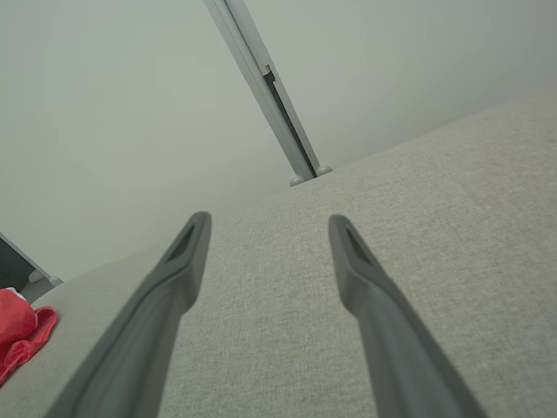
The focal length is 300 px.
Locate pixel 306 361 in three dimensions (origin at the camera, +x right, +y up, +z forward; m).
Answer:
(0.019, -0.105, 0.206)

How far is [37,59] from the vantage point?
0.659 meters

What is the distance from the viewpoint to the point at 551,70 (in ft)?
1.864

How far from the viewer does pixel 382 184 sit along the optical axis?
0.337 metres

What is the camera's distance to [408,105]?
0.635 meters

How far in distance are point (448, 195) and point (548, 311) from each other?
0.422ft

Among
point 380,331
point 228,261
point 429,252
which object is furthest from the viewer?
point 228,261

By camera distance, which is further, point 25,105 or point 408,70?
point 25,105

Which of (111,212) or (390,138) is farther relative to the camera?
(111,212)

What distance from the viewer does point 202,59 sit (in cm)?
62.7

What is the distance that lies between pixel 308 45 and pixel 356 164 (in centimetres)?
31.8

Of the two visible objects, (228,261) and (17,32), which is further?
(17,32)

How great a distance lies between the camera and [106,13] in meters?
0.597

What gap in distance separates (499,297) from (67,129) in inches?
35.92

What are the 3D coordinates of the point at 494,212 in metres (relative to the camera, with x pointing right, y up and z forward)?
(0.168, -0.003, 0.233)

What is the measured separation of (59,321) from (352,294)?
52.2 cm

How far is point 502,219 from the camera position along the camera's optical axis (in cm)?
22.4

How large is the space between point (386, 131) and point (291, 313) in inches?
21.57

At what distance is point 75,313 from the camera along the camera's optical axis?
434 millimetres

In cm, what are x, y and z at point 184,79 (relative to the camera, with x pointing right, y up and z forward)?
(-20.7, 28.5, 65.3)

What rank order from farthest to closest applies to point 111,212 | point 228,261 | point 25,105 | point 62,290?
point 111,212, point 25,105, point 62,290, point 228,261

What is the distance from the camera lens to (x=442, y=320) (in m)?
0.187

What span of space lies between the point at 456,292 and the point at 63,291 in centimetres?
63.7
